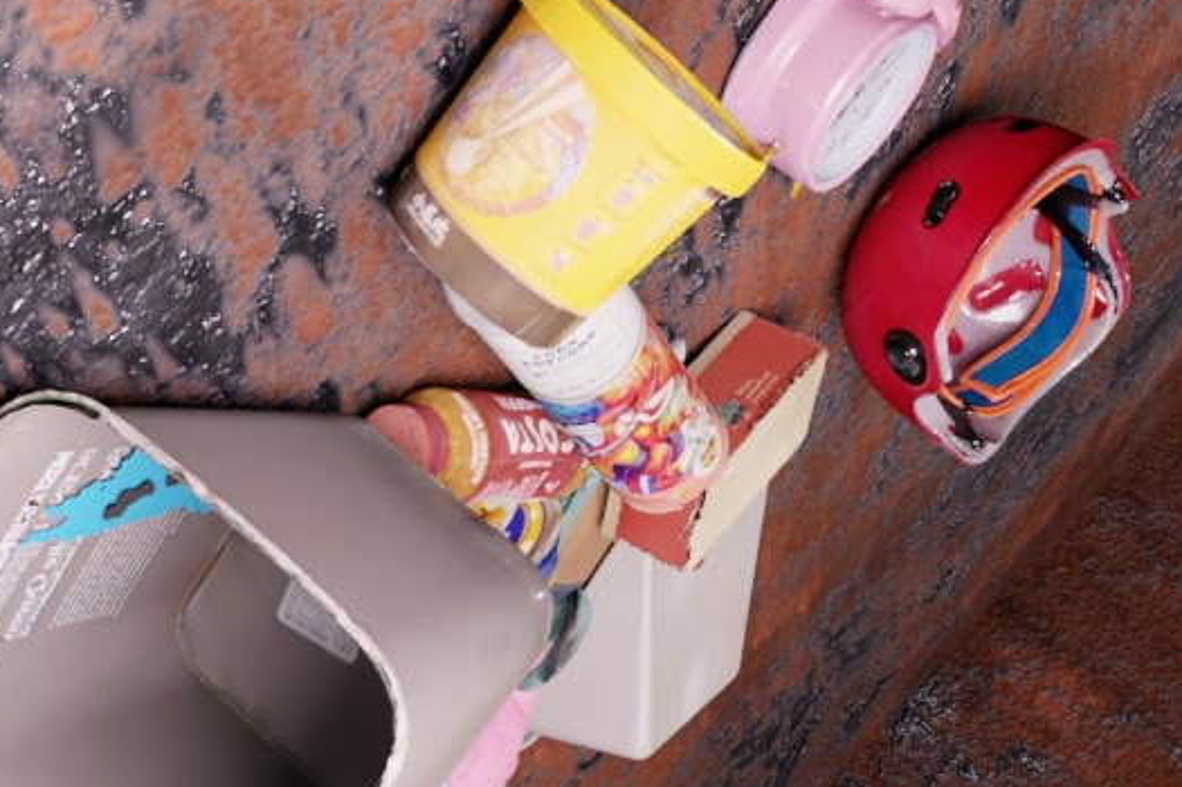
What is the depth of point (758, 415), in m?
1.212
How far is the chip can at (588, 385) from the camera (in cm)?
98.2
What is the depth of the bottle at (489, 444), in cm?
101.6
